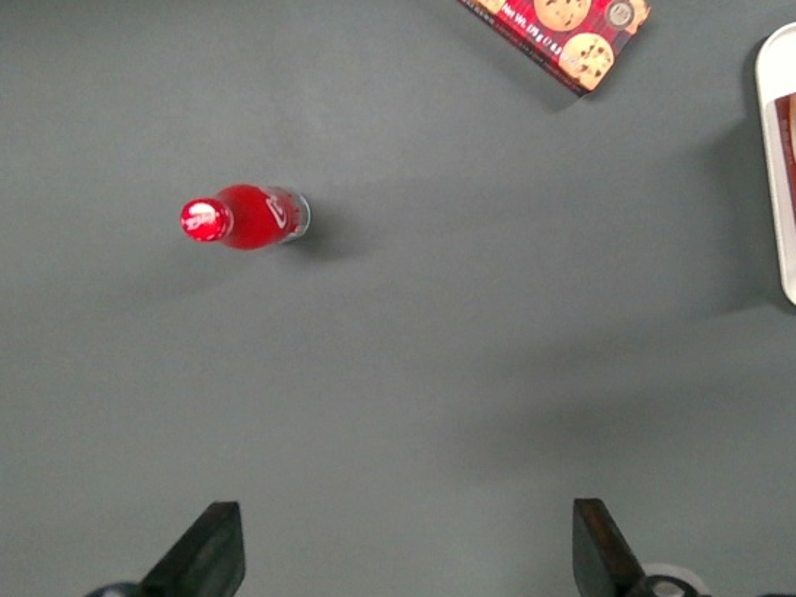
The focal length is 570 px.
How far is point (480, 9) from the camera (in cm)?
47.7
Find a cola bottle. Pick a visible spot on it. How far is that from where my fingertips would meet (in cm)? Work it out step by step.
Where the fingertips would meet: at (402, 501), depth ≈ 16.3 cm
Cola bottle: at (243, 217), depth ≈ 37.1 cm
Ahead = object depth − fingertip depth = 37.1 − 16.3 = 20.8 cm
Right of the fingertips ≈ -11.9 cm
Down from the fingertips ≈ -11.9 cm
Straight-line distance = √(ahead² + right² + down²) = √(20.8² + (-11.9)² + (-11.9)²) = 26.8 cm
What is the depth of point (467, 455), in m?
0.604
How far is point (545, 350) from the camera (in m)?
0.578
